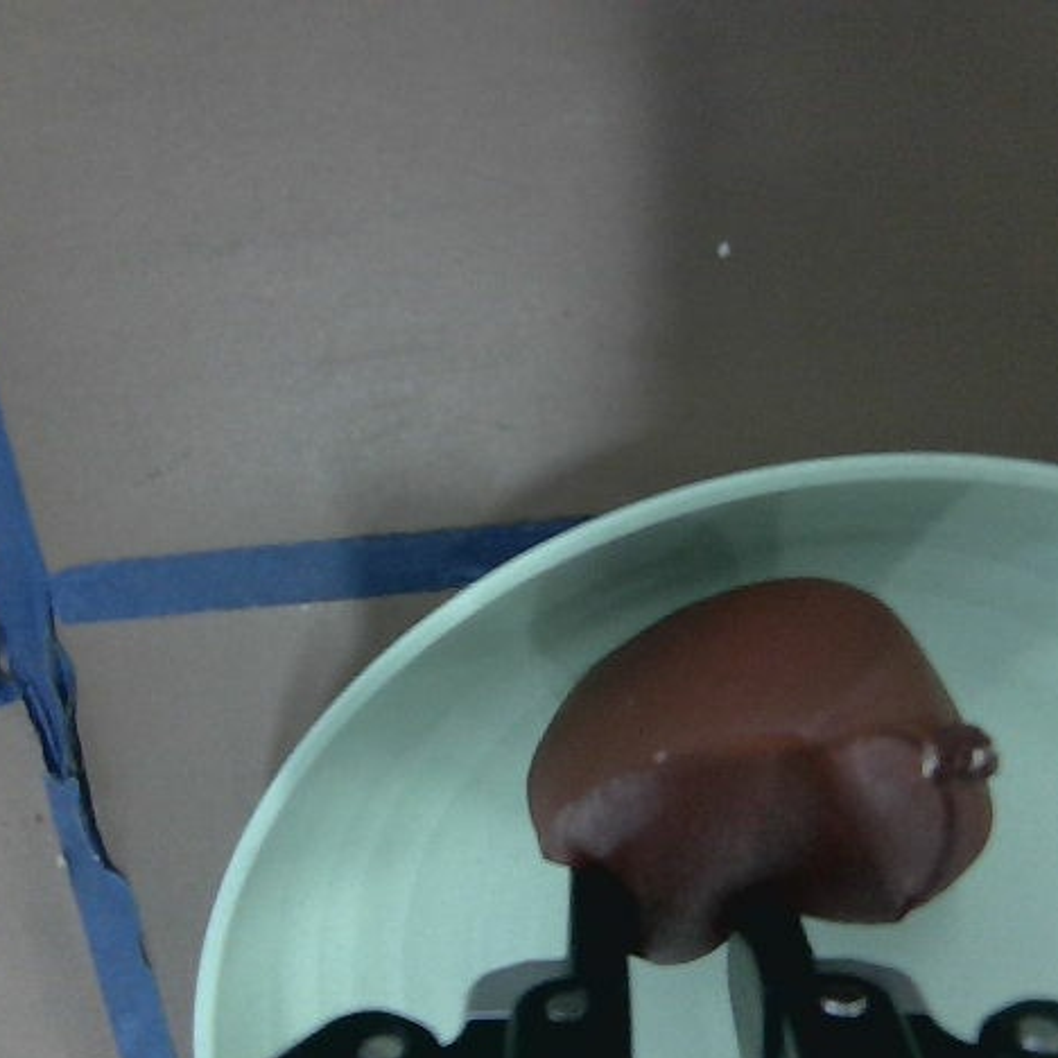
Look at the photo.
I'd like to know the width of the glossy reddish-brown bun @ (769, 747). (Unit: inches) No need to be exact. Close to 2 in.
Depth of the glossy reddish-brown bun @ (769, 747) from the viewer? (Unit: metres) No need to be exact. 0.13 m from the camera.
